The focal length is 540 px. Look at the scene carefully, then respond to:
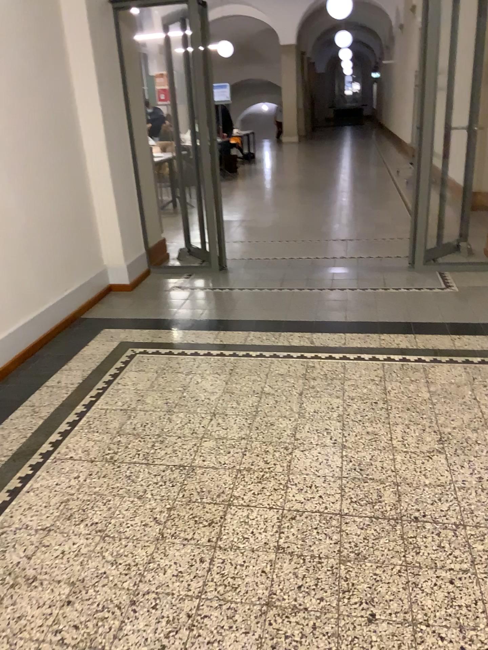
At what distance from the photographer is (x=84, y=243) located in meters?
4.16

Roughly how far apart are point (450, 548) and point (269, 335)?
6.04 feet

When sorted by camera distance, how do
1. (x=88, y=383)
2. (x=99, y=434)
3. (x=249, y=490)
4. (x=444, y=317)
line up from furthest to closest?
(x=444, y=317), (x=88, y=383), (x=99, y=434), (x=249, y=490)

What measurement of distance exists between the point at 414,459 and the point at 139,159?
3.63m

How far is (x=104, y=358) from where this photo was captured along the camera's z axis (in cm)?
319

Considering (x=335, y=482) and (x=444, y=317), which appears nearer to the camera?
(x=335, y=482)

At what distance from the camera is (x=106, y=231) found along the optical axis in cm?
429

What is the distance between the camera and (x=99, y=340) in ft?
11.3

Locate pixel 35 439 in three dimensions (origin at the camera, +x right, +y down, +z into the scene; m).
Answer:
(-0.93, 0.54, 2.42)

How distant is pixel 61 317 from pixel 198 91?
215 centimetres

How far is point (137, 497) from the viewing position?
2018mm

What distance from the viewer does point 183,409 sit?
260 centimetres

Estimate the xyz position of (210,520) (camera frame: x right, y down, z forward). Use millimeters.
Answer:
(-111, 708, 1887)

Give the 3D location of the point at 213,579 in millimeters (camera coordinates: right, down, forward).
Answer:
(-90, 797, 1649)

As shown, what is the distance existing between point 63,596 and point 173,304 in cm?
255

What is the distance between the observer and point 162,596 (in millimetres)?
1603

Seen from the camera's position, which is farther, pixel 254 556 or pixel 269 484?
pixel 269 484

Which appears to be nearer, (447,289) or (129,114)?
(447,289)

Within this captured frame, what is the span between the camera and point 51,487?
2104 mm

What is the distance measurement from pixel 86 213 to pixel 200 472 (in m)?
2.71

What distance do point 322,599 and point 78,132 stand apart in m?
3.59

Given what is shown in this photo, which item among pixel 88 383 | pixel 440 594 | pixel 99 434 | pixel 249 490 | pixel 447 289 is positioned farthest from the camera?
pixel 447 289

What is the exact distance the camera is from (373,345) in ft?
10.4
